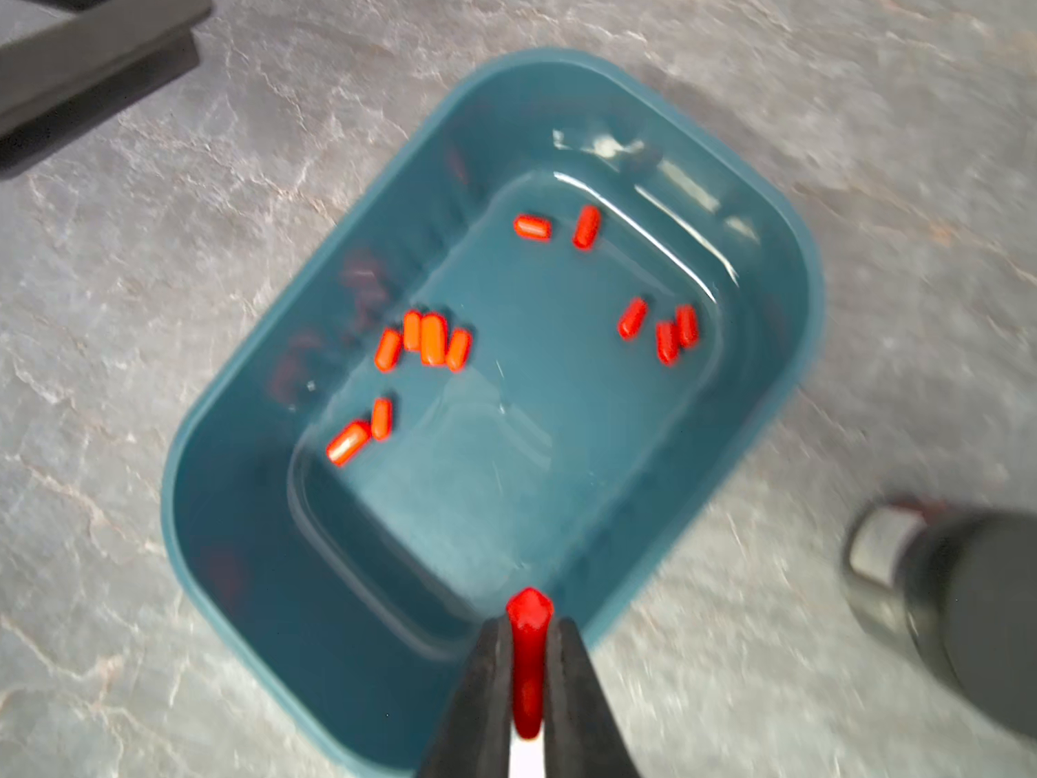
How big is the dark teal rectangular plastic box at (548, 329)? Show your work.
Actual span: about 23.9 cm
Edges: (266, 686), (705, 133)
Span in pixels = sqrt((705 - 266)^2 + (686 - 133)^2) = 706 px
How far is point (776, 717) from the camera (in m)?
0.206
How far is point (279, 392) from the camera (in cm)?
20.4
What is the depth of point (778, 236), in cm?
16.8
